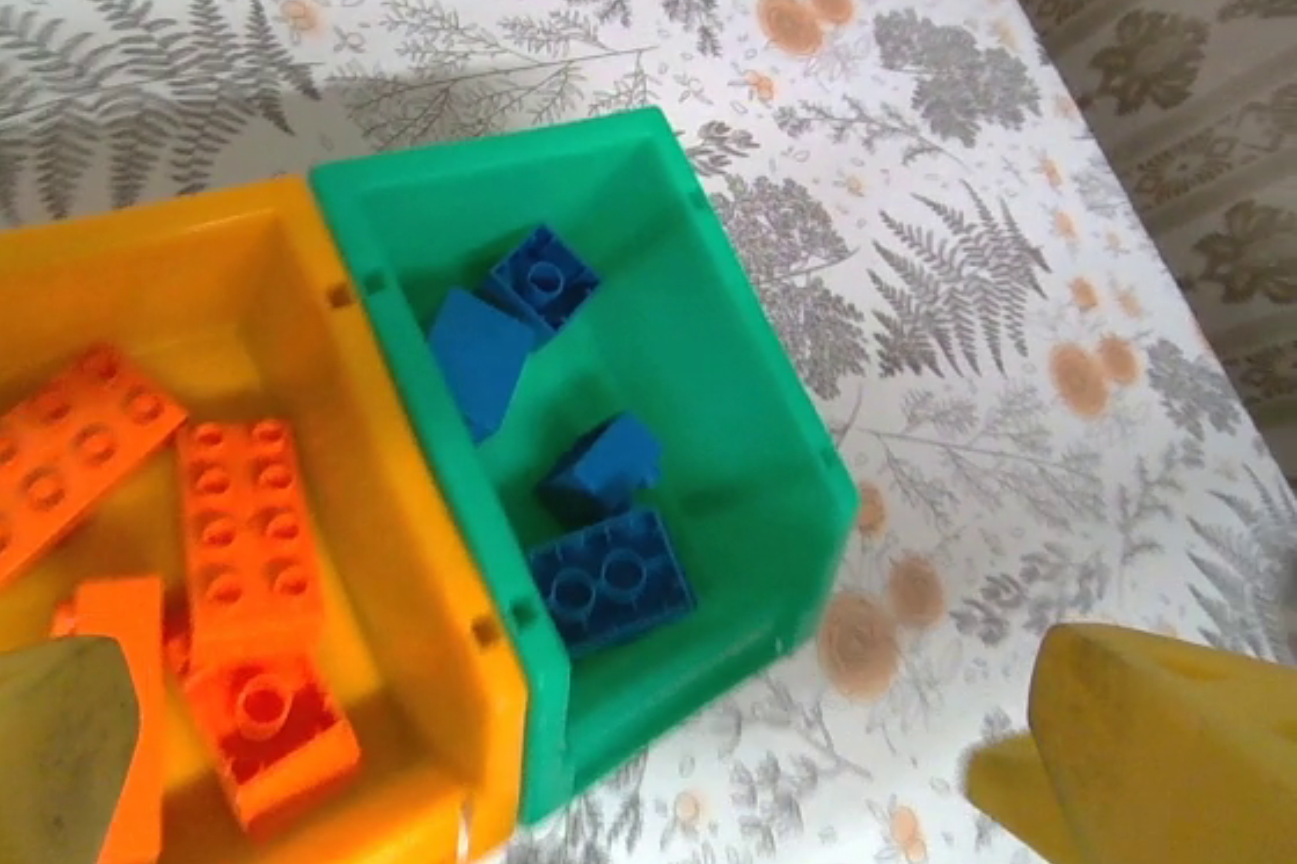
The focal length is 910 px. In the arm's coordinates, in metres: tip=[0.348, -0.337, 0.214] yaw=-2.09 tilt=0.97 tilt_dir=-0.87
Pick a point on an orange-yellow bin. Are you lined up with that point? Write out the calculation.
Orange-yellow bin: at (93, 258)
Going straight down, the gripper lands at: (287, 725)
Error right in the picture: about -0.064 m
Error up in the picture: about 0.095 m
Picture right, in the arm's axes = (cos(yaw), sin(yaw)) = (cos(-2.09), sin(-2.09)) = (-0.496, -0.868)
Picture up, in the arm's axes = (-sin(yaw), cos(yaw)) = (0.868, -0.496)
Move = error right * picture right + error up * picture up = -0.064 * (-0.496, -0.868) + 0.095 * (0.868, -0.496) = (0.114, 0.008) m
Goal = tip + move = (0.348, -0.337) + (0.114, 0.008) = (0.462, -0.329) m
Length of the move = sqrt(0.114^2 + 0.008^2) = 0.114 m
Lined up (within 0.02 m)? 0.114 >= 0.02, so no
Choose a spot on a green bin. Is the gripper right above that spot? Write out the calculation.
Green bin: at (753, 364)
Going straight down, the gripper lands at: (287, 725)
Error right in the picture: about 0.119 m
Error up in the picture: about 0.102 m
Picture right, in the arm's axes = (cos(yaw), sin(yaw)) = (cos(-2.09), sin(-2.09)) = (-0.496, -0.868)
Picture up, in the arm's axes = (-sin(yaw), cos(yaw)) = (0.868, -0.496)
Move = error right * picture right + error up * picture up = 0.119 * (-0.496, -0.868) + 0.102 * (0.868, -0.496) = (0.030, -0.154) m
Goal = tip + move = (0.348, -0.337) + (0.030, -0.154) = (0.378, -0.491) m
Length of the move = sqrt(0.030^2 + (-0.154)^2) = 0.157 m
Lined up (within 0.02 m)? 0.157 >= 0.02, so no
